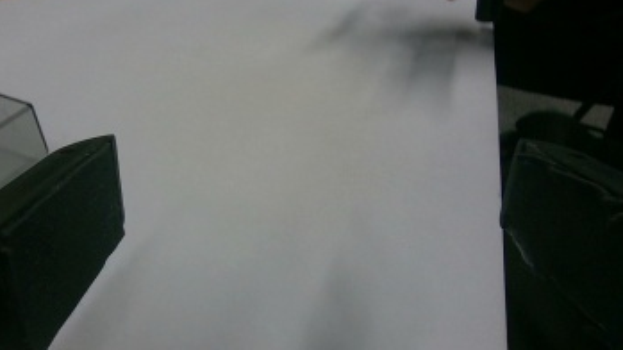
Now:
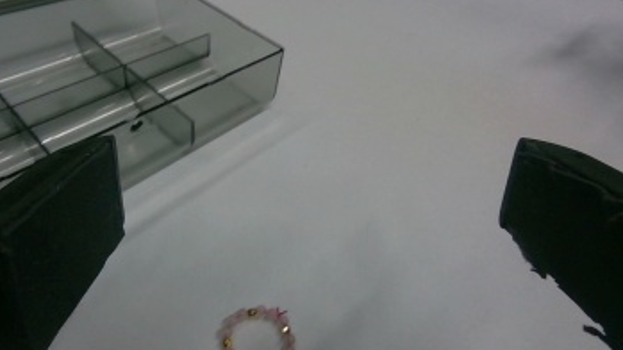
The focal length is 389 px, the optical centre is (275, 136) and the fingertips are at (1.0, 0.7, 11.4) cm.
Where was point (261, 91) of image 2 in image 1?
[31, 148]
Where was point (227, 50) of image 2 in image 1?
out of view
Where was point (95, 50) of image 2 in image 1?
out of view
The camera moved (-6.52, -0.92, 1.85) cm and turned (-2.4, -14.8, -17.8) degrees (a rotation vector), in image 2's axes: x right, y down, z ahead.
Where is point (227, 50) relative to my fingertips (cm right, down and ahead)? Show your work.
Same point in image 1: out of view, so can't triangulate
Depth: about 24.1 cm
Right of the camera = (x - centre x) * depth / focal length = (227 - 275) * 24.1 / 389 = -3.0 cm
Down from the camera = (y - centre y) * depth / focal length = (50 - 136) * 24.1 / 389 = -5.3 cm
Offset = (right, down, depth) - fingertips = (-3.0, -5.3, 24.1) - (1.0, 0.7, 11.4) = (-4.0, -6.0, 12.7) cm
Would the fingertips close on that exact spot? no
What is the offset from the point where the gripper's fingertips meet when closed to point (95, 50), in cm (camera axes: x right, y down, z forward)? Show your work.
Same point in image 1: out of view, so can't triangulate
Depth: about 23.3 cm
Right of the camera = (x - centre x) * depth / focal length = (95 - 275) * 23.3 / 389 = -10.8 cm
Down from the camera = (y - centre y) * depth / focal length = (50 - 136) * 23.3 / 389 = -5.2 cm
Offset = (right, down, depth) - fingertips = (-10.8, -5.2, 23.3) - (1.0, 0.7, 11.4) = (-11.8, -5.9, 11.9) cm
Would the fingertips close on that exact spot? no
